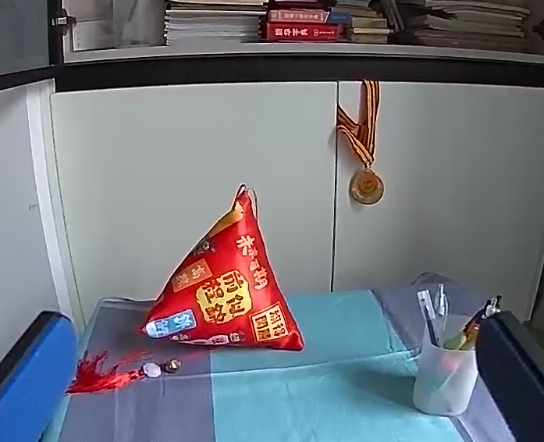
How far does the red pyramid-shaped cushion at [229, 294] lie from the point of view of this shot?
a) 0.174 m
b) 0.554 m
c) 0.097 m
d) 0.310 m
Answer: b) 0.554 m
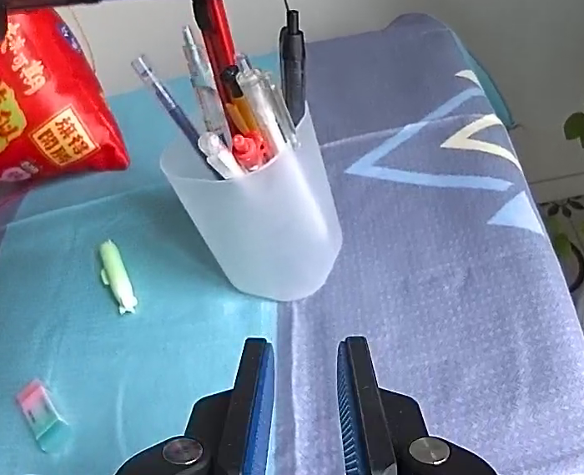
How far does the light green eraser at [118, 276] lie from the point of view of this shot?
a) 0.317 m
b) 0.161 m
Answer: a) 0.317 m
